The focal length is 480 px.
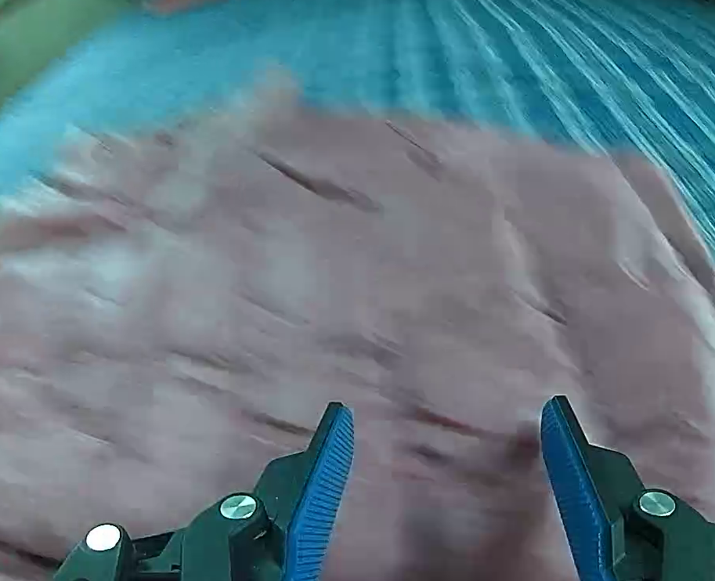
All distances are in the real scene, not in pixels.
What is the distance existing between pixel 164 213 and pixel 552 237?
0.688ft

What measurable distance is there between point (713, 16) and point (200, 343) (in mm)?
707

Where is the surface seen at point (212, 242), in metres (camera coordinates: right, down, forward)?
(-0.073, -0.024, 0.235)

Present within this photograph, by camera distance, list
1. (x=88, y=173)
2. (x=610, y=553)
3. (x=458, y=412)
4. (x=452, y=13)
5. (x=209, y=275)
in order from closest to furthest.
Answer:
(x=610, y=553), (x=458, y=412), (x=209, y=275), (x=88, y=173), (x=452, y=13)

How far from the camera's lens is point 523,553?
109mm

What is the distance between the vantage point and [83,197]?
0.966 feet

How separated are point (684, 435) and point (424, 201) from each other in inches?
5.99

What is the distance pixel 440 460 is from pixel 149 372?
12.2cm

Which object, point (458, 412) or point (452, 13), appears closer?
point (458, 412)

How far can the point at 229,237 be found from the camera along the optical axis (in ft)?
0.767

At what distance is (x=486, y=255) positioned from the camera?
0.190 m

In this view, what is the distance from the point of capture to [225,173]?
0.912 feet

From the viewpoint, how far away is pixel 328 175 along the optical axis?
0.832 ft

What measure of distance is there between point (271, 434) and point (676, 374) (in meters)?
0.136

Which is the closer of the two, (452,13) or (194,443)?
(194,443)

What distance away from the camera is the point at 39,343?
20.3 centimetres

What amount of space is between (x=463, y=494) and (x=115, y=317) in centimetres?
17.2

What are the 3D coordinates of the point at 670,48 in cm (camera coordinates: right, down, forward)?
(29.6, -24.5, 35.8)

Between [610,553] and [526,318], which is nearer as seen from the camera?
[610,553]

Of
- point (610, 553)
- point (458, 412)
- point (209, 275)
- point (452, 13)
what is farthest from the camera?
point (452, 13)

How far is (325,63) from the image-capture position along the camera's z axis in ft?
1.472

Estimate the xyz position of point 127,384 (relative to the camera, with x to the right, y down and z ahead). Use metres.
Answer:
(-0.097, 0.037, 0.183)

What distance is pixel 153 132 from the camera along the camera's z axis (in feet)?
1.144
